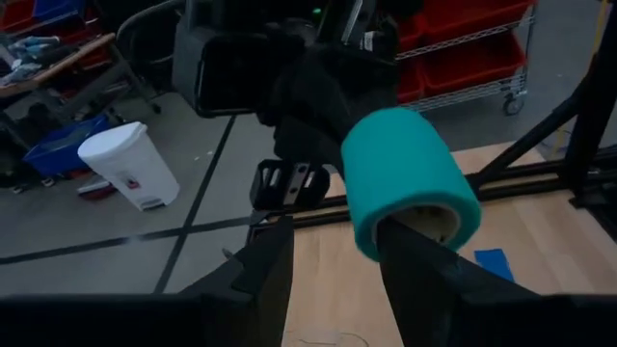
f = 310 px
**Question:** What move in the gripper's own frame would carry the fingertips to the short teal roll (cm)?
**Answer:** It's 2.2cm to the right, 1.9cm up and 0.4cm forward.

